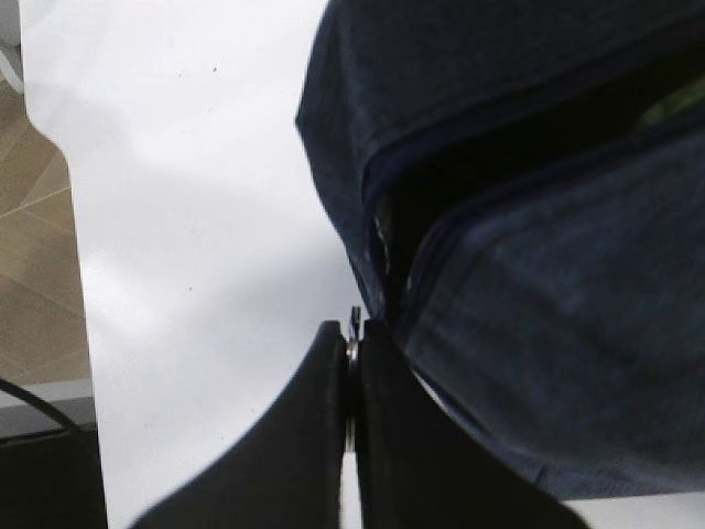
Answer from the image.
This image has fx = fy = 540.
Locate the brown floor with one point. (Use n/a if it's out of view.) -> 33,231
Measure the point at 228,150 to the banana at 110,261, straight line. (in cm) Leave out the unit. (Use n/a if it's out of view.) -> n/a
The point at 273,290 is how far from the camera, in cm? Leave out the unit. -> 29.0
